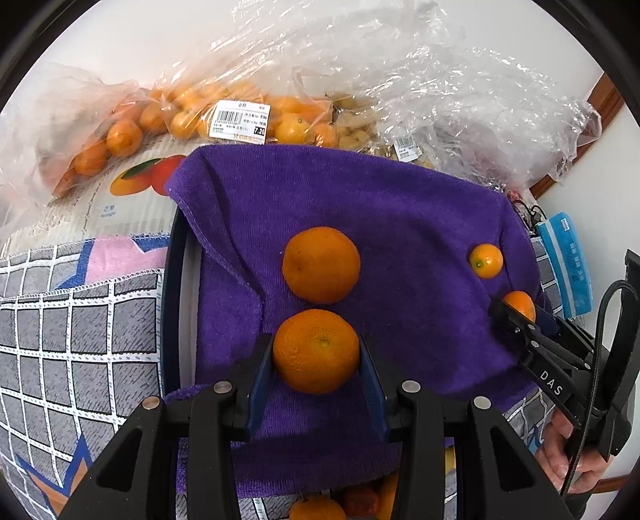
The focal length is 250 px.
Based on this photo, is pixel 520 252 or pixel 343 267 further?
pixel 520 252

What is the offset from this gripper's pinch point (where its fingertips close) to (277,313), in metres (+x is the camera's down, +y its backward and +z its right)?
(-0.014, -0.012, -0.023)

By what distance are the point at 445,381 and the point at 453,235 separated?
13.1 cm

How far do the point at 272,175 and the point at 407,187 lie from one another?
0.373ft

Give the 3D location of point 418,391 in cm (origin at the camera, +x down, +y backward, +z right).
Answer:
(3.7, -7.1, 3.4)

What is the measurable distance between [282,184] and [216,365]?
0.12 metres

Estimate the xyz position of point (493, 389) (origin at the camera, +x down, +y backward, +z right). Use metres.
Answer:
(0.095, -0.155, 0.151)

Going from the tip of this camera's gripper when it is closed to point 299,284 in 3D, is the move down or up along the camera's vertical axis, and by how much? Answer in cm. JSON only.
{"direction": "up", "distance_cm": 3.1}

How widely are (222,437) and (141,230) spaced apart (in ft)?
0.52

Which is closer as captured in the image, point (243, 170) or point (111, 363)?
point (111, 363)

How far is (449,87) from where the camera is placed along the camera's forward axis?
15.2 centimetres

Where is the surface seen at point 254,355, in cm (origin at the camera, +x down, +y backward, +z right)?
(3.1, -9.4, -2.5)

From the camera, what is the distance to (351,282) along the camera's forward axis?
0.13m

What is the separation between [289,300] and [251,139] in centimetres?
14.1

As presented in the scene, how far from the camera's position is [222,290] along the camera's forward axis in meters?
0.14

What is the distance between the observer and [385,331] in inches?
6.10

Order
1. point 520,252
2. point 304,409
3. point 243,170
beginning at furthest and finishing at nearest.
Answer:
point 520,252 > point 243,170 > point 304,409

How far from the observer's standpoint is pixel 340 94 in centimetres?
19.6

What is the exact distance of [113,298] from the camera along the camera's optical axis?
12.2 cm

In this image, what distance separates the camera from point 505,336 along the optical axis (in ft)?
0.59

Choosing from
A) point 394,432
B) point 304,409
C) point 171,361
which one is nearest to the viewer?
point 394,432

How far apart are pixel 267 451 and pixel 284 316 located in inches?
3.12

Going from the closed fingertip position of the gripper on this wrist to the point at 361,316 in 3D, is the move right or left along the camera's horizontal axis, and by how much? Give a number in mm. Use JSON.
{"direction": "right", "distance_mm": 29}

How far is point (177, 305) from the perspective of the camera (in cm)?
11.6

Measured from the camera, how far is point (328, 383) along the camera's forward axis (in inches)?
3.84

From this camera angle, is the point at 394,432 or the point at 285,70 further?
the point at 285,70

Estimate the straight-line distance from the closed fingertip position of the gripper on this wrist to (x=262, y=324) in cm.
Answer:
3.3
